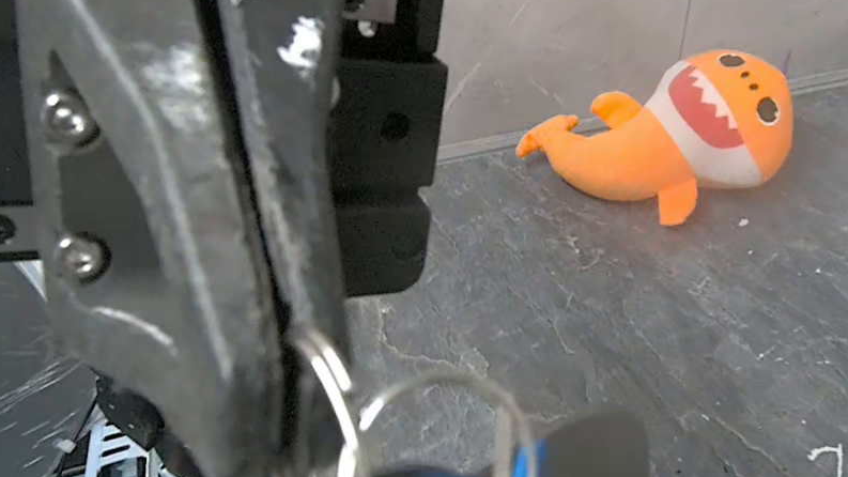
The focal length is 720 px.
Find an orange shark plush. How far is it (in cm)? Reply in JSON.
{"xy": [711, 128], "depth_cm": 58.6}
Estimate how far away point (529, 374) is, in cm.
50.8
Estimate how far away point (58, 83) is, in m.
0.101
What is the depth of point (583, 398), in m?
0.494
